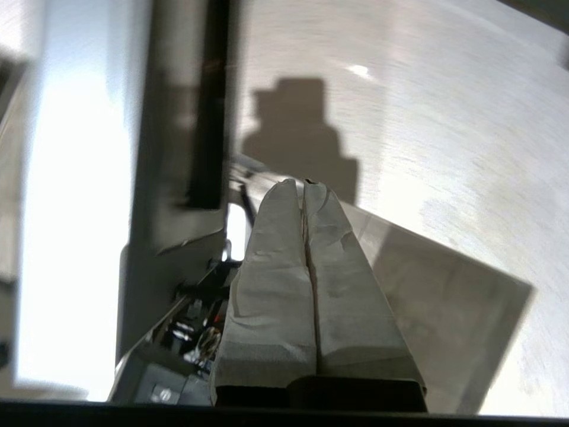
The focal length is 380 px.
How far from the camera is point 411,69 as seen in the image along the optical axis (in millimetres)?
396

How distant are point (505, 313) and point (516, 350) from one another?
43mm

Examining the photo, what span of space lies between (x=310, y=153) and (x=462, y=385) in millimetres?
303

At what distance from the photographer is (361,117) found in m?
0.395

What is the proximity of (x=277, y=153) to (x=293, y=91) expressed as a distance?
0.218ft

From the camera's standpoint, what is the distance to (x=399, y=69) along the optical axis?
1.298 ft

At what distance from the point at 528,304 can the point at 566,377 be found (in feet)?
0.298

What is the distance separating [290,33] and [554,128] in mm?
290

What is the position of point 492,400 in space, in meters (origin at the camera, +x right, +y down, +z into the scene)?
(0.225, 0.203, 0.420)

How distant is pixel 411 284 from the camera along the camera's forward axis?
410 mm

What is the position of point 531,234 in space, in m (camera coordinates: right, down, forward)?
(0.257, 0.022, 0.408)

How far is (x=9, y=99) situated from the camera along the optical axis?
39.1 centimetres

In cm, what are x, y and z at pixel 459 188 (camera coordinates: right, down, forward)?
(18.0, -2.5, 40.3)

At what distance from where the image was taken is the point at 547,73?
0.404 meters

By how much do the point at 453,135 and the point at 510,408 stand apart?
0.965 ft

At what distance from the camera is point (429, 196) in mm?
402

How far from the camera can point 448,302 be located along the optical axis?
412mm

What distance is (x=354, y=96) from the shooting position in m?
0.394
